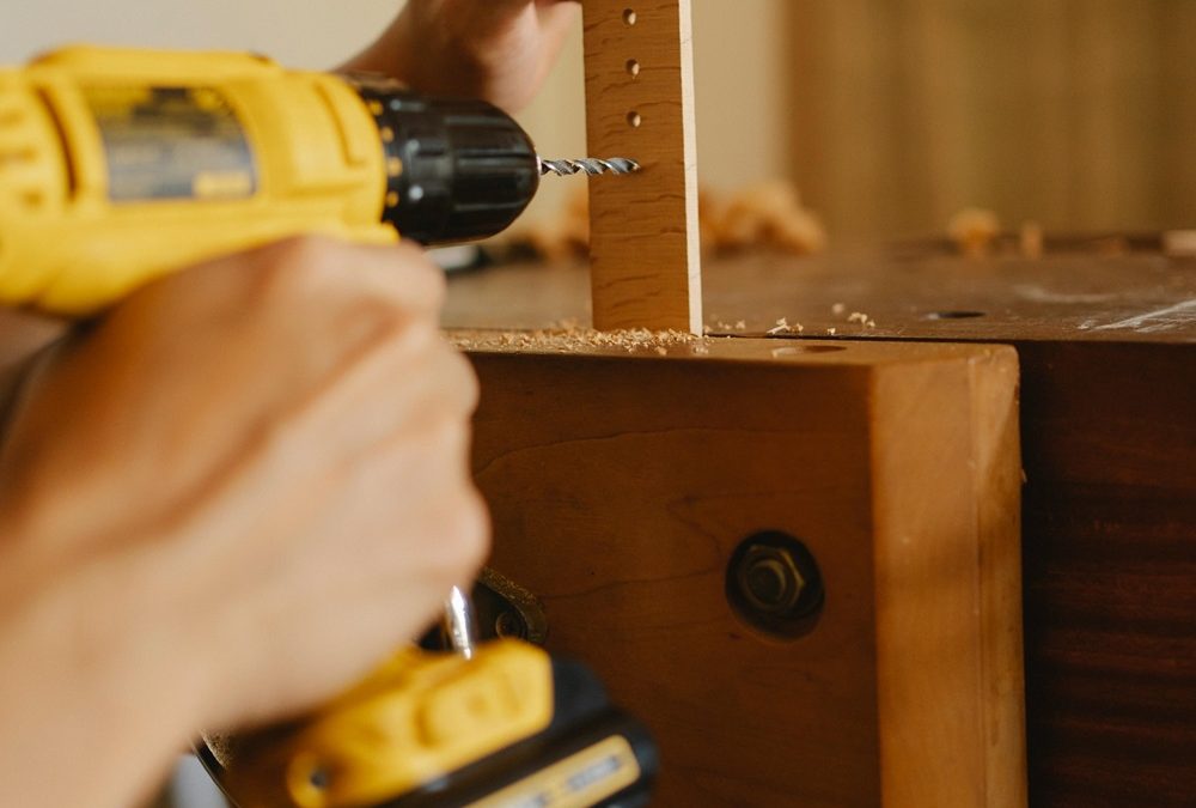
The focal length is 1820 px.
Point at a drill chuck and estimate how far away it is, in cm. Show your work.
Location: (450, 163)
Edge pixels: (349, 79), (517, 216)
Size in pixels = sqrt((517 - 349)^2 + (216 - 79)^2) = 217 px
Physical size: about 5.6 cm
Depth = focal length * physical size / size in pixels = 1820 * 5.6 / 217 = 47.0 cm
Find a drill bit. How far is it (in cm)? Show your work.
Location: (589, 166)
Edge pixels: (539, 168), (639, 165)
Size in pixels = sqrt((639 - 539)^2 + (168 - 165)^2) = 100 px
Physical size: about 3.1 cm
Depth = focal length * physical size / size in pixels = 1820 * 3.1 / 100 = 56.4 cm
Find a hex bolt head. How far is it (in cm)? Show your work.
Location: (770, 579)
Edge pixels: (751, 547), (789, 611)
Size in pixels = sqrt((789 - 751)^2 + (611 - 547)^2) = 74 px
Physical size: about 2.0 cm
Depth = focal length * physical size / size in pixels = 1820 * 2.0 / 74 = 49.2 cm
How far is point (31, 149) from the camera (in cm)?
39.5
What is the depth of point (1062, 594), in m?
0.515
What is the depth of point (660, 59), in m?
0.565
